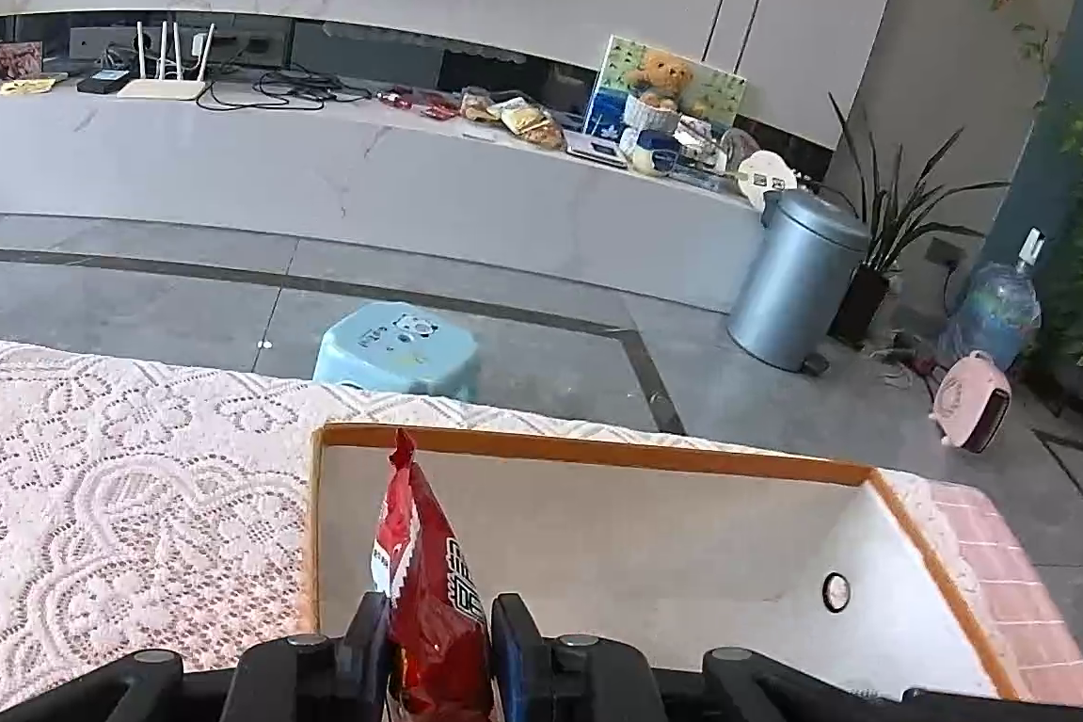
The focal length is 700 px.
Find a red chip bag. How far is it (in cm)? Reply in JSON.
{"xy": [434, 617], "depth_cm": 12.5}
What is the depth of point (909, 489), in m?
0.531
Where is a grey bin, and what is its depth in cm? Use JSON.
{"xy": [795, 278], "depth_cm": 143.1}
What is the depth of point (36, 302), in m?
1.180
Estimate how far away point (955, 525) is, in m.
0.505
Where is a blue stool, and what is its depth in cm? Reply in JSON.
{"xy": [395, 346], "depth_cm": 100.0}
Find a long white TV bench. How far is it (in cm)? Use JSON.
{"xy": [258, 155], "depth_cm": 140.8}
